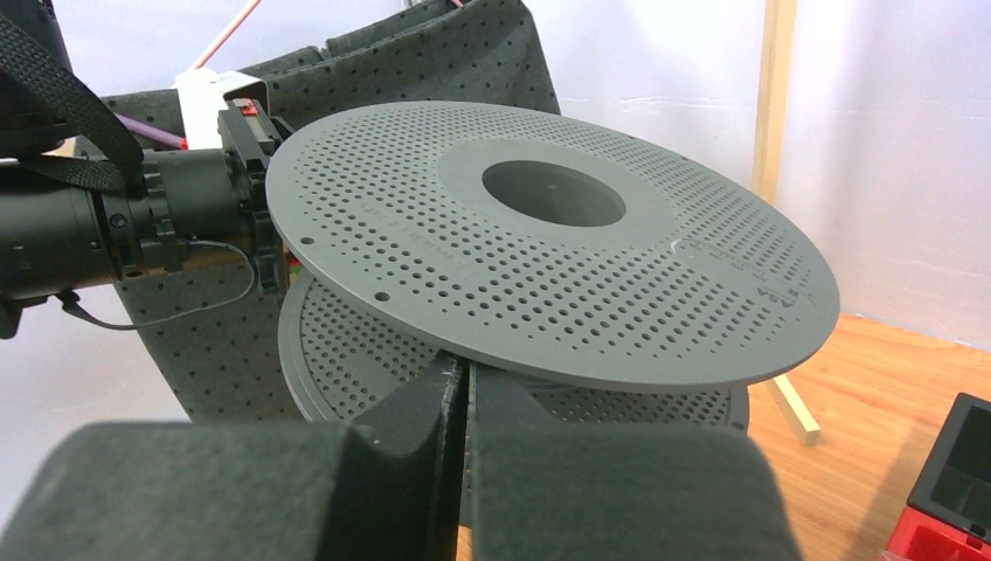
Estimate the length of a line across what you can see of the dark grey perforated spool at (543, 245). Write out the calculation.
True size ≈ 17.5 cm
Endpoints: (267, 182), (837, 313)
Size in pixels = √((837 - 267)² + (313 - 182)²) = 585 px
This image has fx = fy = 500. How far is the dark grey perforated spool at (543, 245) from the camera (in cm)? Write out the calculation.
Distance from the camera = focal length · true size / size in pixels = 500 · 17.5 / 585 = 15.0 cm
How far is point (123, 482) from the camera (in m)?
0.031
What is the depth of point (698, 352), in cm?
12.3
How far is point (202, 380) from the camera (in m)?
0.394
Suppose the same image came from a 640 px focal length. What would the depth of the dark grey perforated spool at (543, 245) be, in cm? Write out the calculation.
Distance from the camera = focal length · true size / size in pixels = 640 · 17.5 / 585 = 19.1 cm
